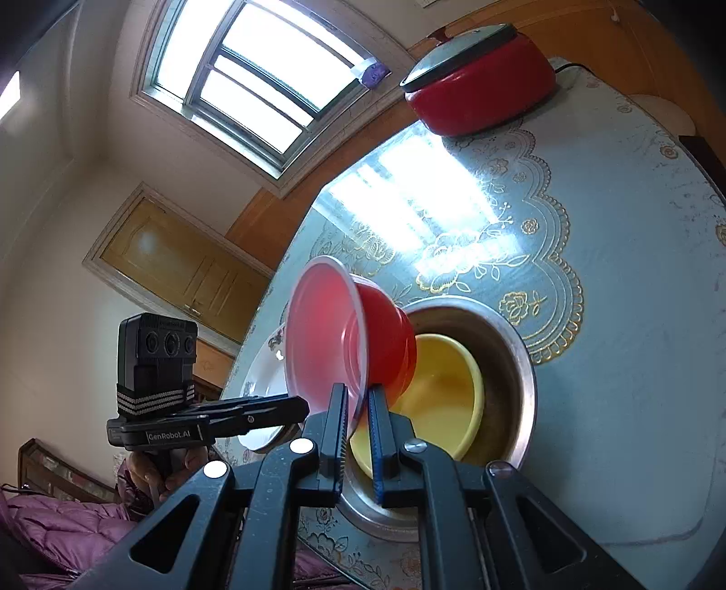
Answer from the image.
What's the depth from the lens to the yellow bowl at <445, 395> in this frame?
Approximately 19.2 centimeters
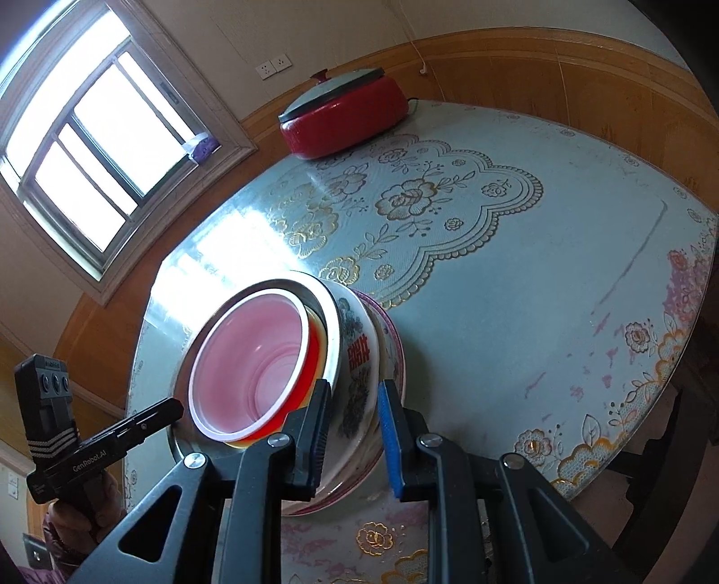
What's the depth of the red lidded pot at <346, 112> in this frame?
Approximately 46.5 centimeters
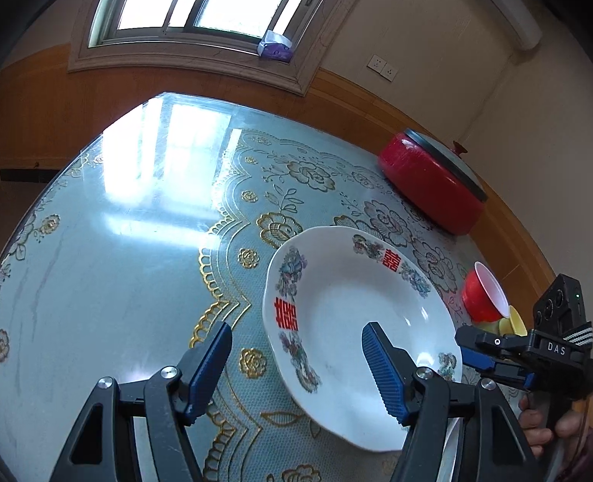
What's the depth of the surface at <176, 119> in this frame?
Approximately 35.9 centimeters
